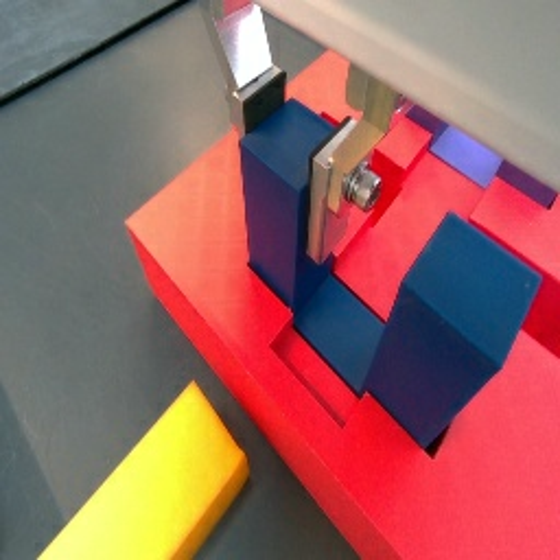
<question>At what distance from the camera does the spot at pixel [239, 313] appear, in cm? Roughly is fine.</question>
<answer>About 16 cm</answer>
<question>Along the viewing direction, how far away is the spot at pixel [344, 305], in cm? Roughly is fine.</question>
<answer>About 18 cm</answer>
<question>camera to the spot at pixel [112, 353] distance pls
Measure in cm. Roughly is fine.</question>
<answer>About 21 cm</answer>
